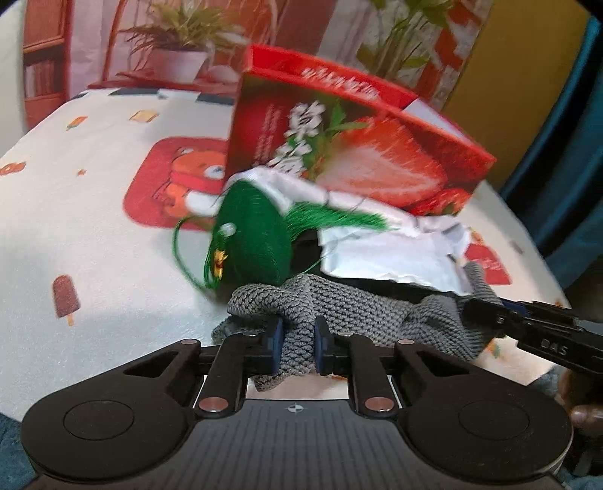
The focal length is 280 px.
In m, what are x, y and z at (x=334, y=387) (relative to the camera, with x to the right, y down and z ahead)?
(0.026, 0.092, 0.177)

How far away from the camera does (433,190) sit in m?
0.30

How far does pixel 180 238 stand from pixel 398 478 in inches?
8.98

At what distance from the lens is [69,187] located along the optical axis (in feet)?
0.72

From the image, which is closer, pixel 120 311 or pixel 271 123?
pixel 120 311

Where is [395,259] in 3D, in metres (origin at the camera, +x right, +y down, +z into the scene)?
(0.090, 0.005, 0.247)

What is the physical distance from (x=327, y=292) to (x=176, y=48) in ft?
2.24

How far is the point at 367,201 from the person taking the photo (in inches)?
11.67

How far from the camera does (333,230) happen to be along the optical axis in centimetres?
25.7

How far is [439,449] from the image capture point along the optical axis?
4.1 centimetres

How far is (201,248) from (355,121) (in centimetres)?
17.5

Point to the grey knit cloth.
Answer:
(339, 301)

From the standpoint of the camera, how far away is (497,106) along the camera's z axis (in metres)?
0.57

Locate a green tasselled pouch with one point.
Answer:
[252,241]

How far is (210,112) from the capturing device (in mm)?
415

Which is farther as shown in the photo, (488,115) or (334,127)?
(488,115)

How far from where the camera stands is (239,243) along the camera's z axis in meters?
0.17

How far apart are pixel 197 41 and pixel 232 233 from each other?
2.025 ft

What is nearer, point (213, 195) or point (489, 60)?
point (213, 195)
